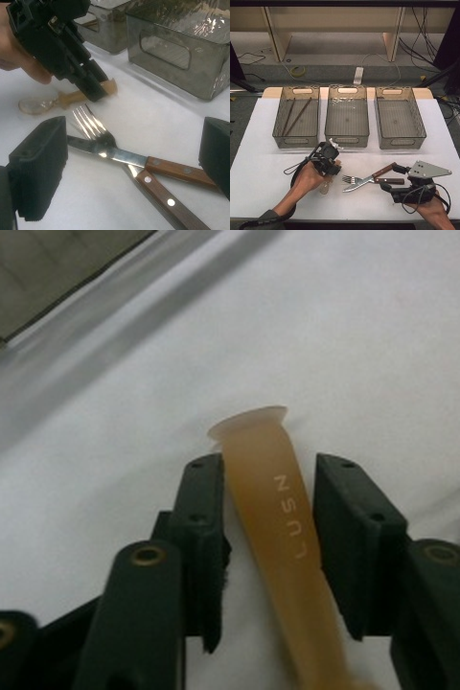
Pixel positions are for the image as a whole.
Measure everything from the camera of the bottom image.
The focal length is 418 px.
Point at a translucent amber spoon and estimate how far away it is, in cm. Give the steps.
Pixel: (280, 525)
Opposite edges: (259, 567), (318, 548)
Span in the image = sqrt((318 - 259)^2 + (567 - 548)^2) = 62 px
Real span ≈ 1.3 cm
Depth = focal length * real span / span in the image = 418 * 1.3 / 62 = 8.8 cm
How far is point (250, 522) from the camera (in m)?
0.09
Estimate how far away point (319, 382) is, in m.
0.12
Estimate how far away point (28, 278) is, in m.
0.10
